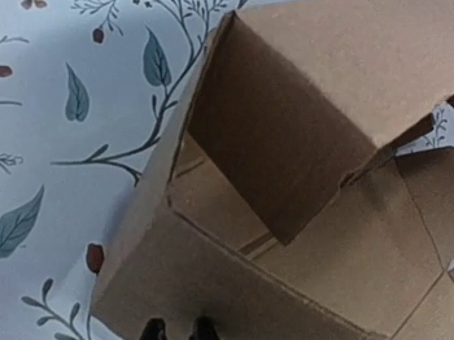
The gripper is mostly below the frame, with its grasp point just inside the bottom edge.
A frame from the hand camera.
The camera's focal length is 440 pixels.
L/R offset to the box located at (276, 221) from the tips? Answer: Roughly 1.0in right for the box.
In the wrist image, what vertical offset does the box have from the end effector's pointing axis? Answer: Nudge it 0.4in up.
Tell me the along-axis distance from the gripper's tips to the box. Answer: Roughly 1.2in.
